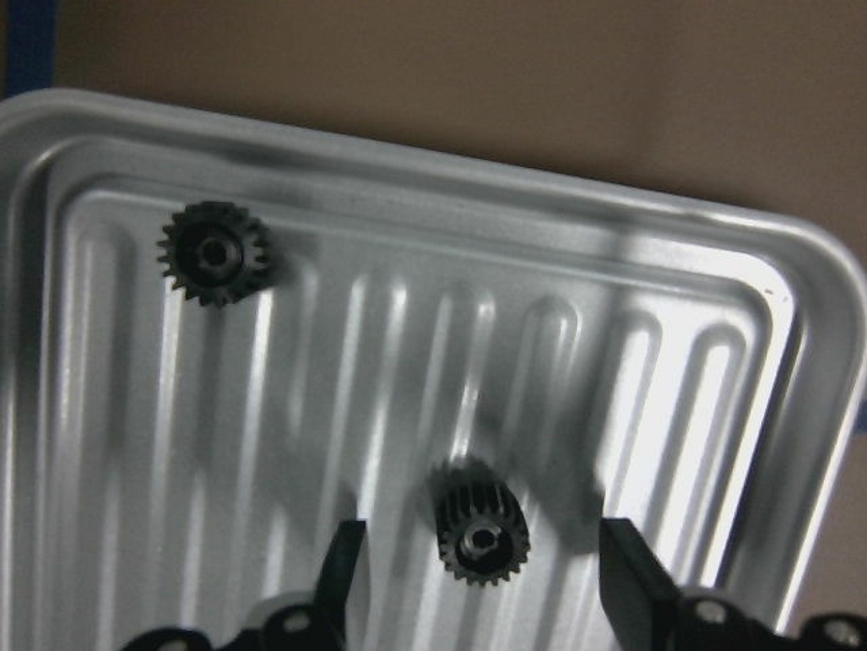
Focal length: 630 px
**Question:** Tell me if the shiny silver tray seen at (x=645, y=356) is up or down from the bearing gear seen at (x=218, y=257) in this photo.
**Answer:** Down

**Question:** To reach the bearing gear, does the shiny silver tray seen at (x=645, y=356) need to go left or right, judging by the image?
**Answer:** Left

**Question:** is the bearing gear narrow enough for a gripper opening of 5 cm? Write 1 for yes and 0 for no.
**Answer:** 1

